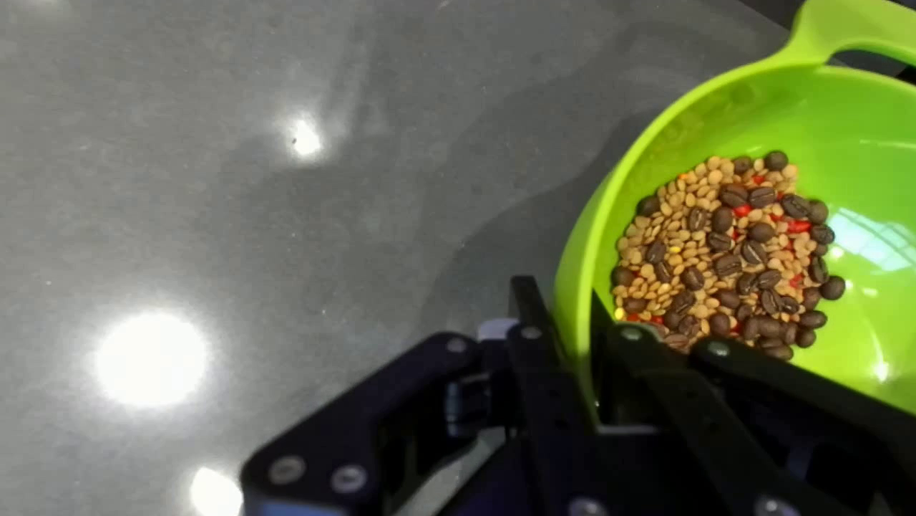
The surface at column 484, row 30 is 0cm above the table.
